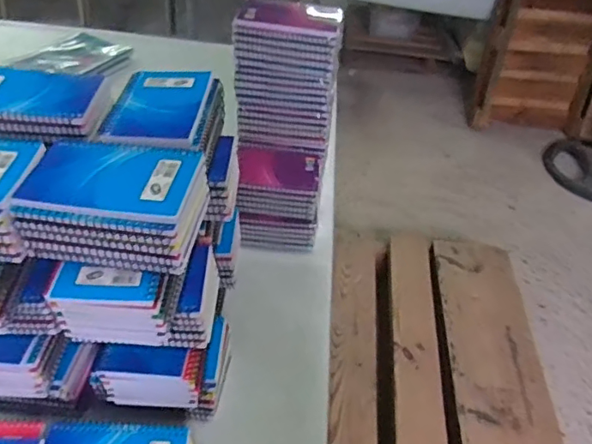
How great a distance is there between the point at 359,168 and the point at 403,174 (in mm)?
195

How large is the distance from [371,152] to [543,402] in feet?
4.142

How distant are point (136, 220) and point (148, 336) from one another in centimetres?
10.8

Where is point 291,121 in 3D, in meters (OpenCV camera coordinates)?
(-0.007, -0.143, 0.755)

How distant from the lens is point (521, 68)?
2.553m

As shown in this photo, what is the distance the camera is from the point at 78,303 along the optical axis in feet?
1.385

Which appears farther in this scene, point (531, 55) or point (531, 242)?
point (531, 55)

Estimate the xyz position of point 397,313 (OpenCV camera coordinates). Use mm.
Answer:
(292, 262, 1524)

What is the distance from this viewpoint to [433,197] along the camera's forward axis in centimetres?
219.6

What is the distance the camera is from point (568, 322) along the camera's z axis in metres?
1.726

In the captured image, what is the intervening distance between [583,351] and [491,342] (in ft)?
1.361

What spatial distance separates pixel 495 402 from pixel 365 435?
0.352m

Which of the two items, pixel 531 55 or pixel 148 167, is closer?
pixel 148 167

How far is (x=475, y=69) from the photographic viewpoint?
2689mm

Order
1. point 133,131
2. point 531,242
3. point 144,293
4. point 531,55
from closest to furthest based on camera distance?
point 144,293, point 133,131, point 531,242, point 531,55

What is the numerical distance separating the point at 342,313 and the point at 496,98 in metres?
1.749

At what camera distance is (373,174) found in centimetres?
228.7

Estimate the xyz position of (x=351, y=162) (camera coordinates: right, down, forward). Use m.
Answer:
(0.240, -0.258, 2.298)

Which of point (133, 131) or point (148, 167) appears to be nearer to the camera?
point (148, 167)

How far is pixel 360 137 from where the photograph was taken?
2.304m

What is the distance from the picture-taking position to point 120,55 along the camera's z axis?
3.713 feet

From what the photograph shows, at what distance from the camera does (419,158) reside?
88.37 inches

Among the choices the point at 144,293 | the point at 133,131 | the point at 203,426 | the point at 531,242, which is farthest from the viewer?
the point at 531,242
